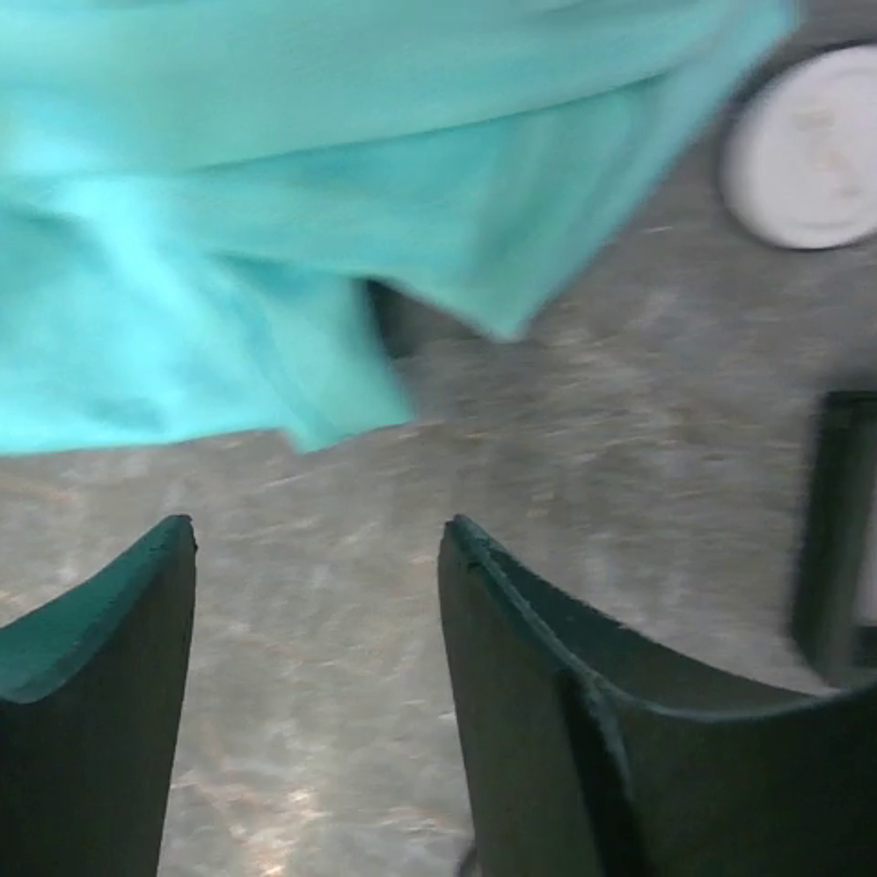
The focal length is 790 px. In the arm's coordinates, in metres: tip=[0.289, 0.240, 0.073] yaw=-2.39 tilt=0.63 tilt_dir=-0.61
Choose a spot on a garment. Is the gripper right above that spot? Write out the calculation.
Garment: pixel (19, 218)
Where the gripper would land: (355, 438)
Gap right in the image: about -0.087 m
Gap up in the image: about 0.056 m
Image right, in the arm's axes = (cos(yaw), sin(yaw)) = (cos(-2.39), sin(-2.39)) = (-0.731, -0.683)
Image up, in the arm's axes = (-sin(yaw), cos(yaw)) = (0.683, -0.731)
Move = gap right * image right + gap up * image up = -0.087 * (-0.731, -0.683) + 0.056 * (0.683, -0.731) = (0.102, 0.018) m
Target = tip + move = (0.289, 0.240) + (0.102, 0.018) = (0.391, 0.258) m
Length of the move = sqrt(0.102^2 + 0.018^2) = 0.104 m
Lined up (within 0.02 m)? 0.104 >= 0.02, so no
